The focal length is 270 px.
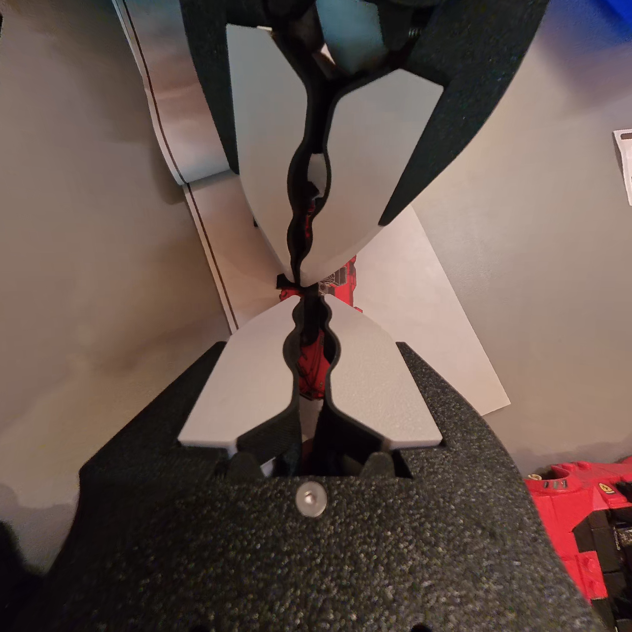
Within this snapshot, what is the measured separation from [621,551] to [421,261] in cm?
15.3

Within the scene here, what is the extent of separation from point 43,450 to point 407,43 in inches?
8.77

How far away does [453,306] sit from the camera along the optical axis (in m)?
0.152

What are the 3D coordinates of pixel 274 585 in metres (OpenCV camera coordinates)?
(-0.006, 0.041, 0.040)

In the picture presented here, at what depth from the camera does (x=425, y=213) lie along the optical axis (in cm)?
16.2

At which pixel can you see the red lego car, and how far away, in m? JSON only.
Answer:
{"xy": [581, 513], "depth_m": 0.109}

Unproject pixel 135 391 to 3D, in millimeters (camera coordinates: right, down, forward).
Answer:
(-96, 40, 141)

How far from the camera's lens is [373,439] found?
0.065 metres

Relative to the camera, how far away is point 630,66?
0.599 feet

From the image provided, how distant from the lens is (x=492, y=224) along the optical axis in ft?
0.528

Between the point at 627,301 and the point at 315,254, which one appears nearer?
the point at 315,254

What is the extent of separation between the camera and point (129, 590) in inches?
1.56

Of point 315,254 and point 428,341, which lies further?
point 428,341

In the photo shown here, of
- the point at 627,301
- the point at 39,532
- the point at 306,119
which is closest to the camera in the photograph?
the point at 306,119

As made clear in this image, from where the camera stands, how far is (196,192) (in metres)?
0.162

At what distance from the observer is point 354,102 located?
7.5cm

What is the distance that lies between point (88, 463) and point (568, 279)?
0.910 ft

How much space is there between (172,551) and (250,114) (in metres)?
0.113
